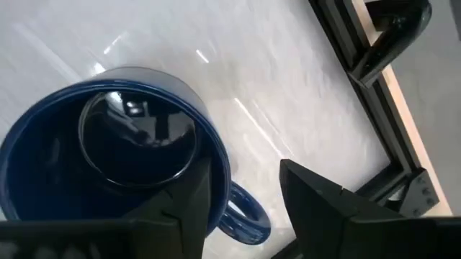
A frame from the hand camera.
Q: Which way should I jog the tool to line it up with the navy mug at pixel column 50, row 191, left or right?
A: Left
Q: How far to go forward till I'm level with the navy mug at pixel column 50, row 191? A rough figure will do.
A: 2 centimetres
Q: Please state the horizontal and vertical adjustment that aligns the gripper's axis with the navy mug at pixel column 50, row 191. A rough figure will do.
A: 12 centimetres to the left / 3 centimetres down
